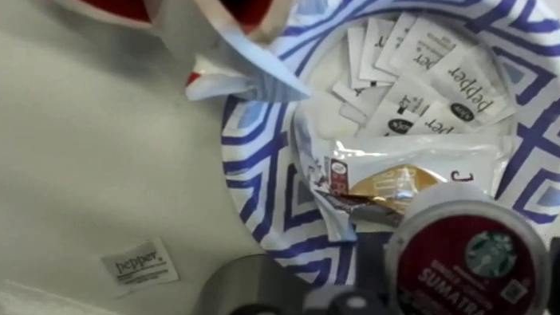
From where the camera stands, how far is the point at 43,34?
0.26 meters

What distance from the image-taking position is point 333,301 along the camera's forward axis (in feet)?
0.40

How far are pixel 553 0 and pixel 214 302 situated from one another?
20.5 centimetres

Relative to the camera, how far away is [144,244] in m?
0.30

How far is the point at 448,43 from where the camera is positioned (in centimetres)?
24.1

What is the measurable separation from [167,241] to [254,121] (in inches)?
3.80

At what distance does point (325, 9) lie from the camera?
213mm

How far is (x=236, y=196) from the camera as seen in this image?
0.24 metres

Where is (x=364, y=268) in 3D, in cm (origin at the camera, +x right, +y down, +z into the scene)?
(2.1, 2.7, 13.9)

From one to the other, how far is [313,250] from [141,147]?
9.1 cm

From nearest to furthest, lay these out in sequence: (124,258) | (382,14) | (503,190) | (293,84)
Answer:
(293,84) → (382,14) → (503,190) → (124,258)

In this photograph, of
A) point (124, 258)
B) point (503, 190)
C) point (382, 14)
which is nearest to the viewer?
point (382, 14)

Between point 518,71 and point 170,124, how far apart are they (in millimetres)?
153

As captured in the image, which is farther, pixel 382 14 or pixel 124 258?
pixel 124 258

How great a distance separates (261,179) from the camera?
248 mm

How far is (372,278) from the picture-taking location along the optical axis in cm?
13.5

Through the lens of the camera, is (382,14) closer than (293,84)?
No

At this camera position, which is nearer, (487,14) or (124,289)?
(487,14)

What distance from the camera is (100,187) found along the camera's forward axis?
289mm

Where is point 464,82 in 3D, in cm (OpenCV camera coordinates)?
(7.9, -3.2, 24.6)

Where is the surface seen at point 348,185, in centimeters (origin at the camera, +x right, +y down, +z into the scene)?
(2.9, 1.2, 24.5)

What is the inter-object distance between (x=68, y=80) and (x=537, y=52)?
19.4 centimetres

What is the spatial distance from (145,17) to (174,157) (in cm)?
8.3
